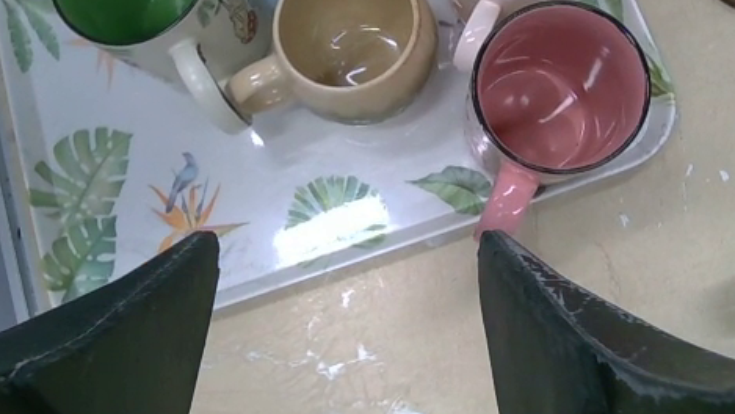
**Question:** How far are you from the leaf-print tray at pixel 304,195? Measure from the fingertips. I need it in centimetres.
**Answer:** roughly 28.0 cm

